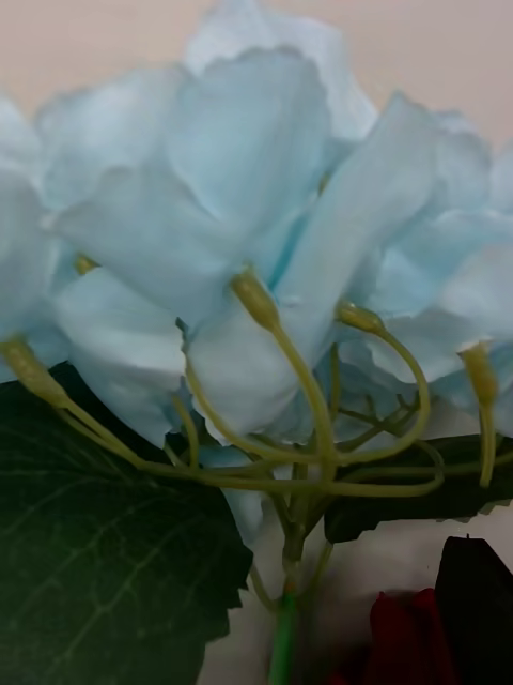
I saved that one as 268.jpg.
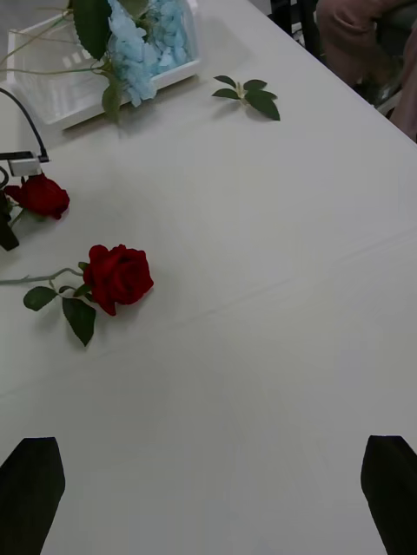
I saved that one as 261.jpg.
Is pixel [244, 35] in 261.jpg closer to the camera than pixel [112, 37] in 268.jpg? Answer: no
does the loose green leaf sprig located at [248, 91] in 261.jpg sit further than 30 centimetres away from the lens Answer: yes
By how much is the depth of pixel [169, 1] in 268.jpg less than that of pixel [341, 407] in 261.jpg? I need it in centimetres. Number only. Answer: 18.2
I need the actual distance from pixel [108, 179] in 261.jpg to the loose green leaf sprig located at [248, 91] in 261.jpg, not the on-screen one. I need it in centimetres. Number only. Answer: 30.3
